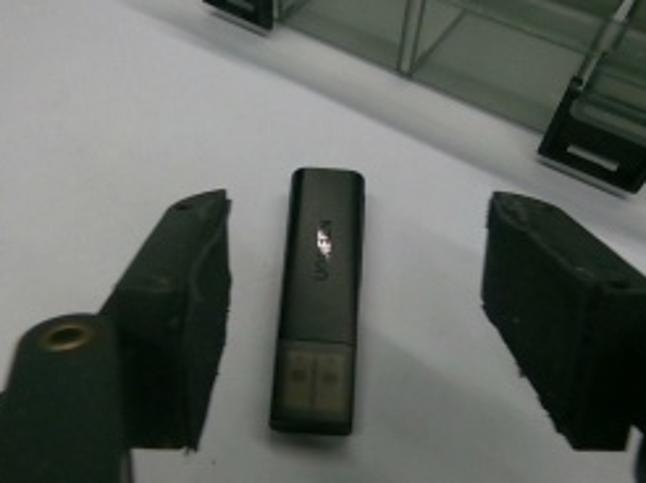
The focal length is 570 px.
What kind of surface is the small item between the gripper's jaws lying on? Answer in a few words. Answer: A plain, pale flat surface
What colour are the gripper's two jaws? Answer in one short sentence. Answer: The gripper's jaws are black.
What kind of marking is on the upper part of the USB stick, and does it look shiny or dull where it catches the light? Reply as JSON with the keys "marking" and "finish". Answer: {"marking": "lettering", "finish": "shiny"}
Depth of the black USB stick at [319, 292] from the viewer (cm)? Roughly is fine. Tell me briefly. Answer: Its depth is about 12 cm.
